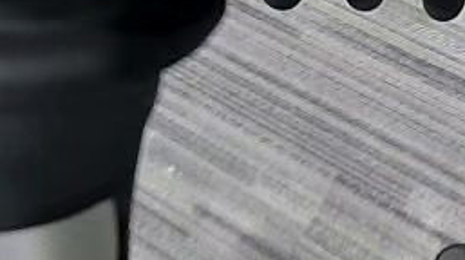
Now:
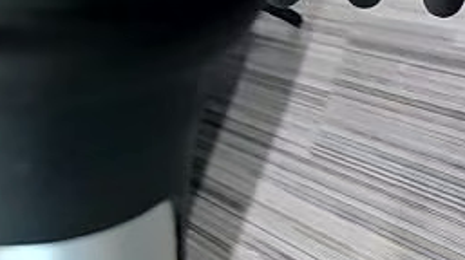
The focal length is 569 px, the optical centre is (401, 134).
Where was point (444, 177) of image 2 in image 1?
[213, 65]
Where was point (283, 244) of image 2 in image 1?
hidden
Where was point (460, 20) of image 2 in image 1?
out of view
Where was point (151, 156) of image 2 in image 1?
on the gripper
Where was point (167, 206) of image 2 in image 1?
on the gripper
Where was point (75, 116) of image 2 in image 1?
on the gripper
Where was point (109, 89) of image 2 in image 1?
on the gripper
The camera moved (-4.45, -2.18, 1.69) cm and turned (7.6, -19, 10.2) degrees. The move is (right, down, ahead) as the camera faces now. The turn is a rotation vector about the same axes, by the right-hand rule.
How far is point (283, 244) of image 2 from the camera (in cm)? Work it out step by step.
Match in image 1: hidden, so can't triangulate
Estimated depth ≈ 80.6 cm
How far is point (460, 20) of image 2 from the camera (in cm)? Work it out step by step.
Match in image 1: out of view, so can't triangulate
Estimated depth ≈ 71.7 cm
